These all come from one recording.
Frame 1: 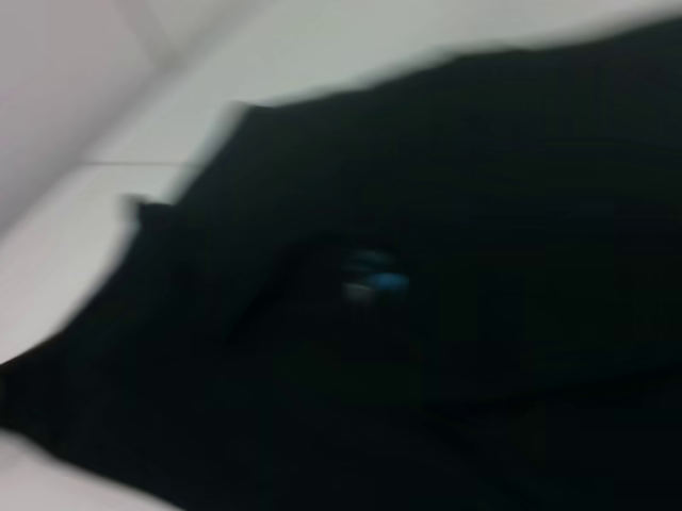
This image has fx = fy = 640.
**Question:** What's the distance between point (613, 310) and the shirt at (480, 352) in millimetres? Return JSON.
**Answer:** {"result_mm": 65}

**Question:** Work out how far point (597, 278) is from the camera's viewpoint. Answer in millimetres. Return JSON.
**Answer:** {"result_mm": 322}

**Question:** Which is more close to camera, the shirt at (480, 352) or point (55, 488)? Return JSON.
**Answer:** {"result": "shirt at (480, 352)"}

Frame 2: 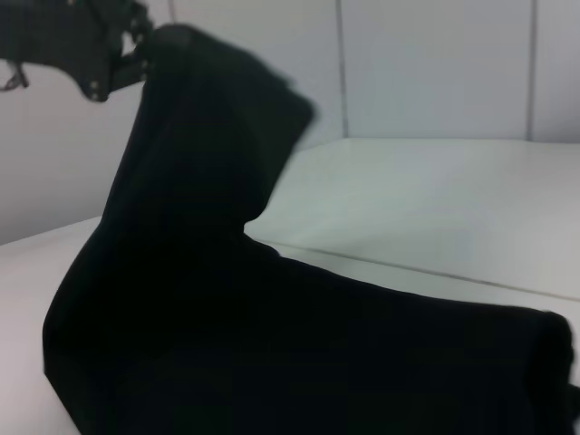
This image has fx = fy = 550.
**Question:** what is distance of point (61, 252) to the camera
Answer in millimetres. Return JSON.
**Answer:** {"result_mm": 674}

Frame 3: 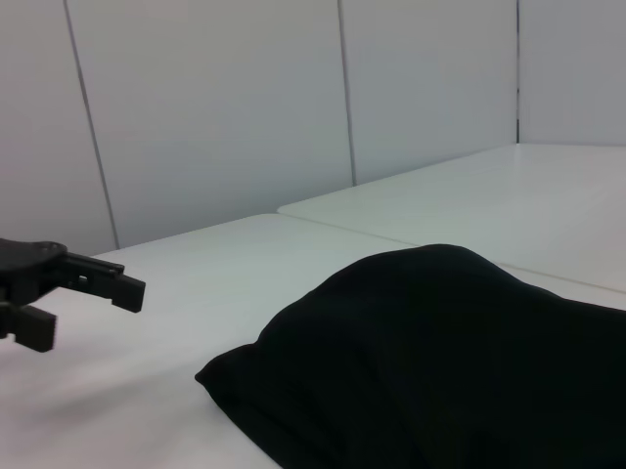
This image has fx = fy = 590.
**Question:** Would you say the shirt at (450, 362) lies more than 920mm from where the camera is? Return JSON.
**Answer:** {"result": false}

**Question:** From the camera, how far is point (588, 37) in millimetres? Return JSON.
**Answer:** {"result_mm": 1017}

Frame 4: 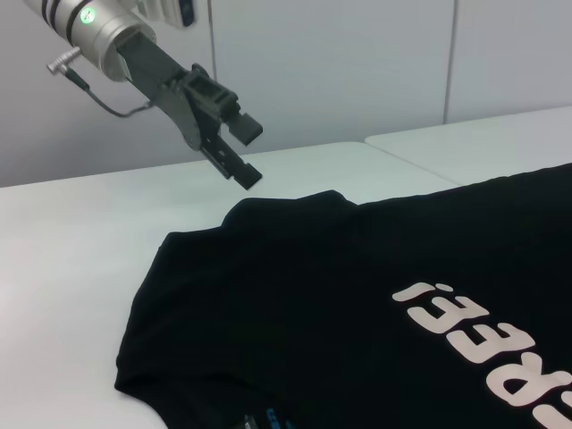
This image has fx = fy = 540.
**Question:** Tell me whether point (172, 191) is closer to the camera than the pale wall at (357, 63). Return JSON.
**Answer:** {"result": true}

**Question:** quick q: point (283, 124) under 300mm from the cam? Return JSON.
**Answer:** {"result": false}

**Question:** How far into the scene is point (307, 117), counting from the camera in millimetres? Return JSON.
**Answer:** {"result_mm": 869}

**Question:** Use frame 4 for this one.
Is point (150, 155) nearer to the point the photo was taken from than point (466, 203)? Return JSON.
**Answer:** {"result": false}

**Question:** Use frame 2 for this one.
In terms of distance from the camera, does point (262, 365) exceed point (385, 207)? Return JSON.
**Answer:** {"result": false}

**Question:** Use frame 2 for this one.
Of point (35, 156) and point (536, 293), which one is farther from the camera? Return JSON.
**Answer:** {"result": "point (35, 156)"}

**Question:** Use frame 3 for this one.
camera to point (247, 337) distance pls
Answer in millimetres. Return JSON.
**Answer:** {"result_mm": 454}

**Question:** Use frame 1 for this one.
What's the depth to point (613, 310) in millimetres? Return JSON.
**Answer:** {"result_mm": 306}

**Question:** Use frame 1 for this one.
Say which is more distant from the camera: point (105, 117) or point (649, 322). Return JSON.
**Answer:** {"result": "point (105, 117)"}

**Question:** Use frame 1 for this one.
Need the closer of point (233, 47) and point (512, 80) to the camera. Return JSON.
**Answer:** {"result": "point (512, 80)"}

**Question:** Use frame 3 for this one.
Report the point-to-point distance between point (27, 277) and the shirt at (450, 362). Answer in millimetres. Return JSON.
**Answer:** {"result_mm": 262}

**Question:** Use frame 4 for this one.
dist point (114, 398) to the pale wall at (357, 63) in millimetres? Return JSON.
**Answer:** {"result_mm": 668}

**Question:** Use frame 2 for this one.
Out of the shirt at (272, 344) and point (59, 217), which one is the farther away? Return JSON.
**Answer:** {"result": "point (59, 217)"}

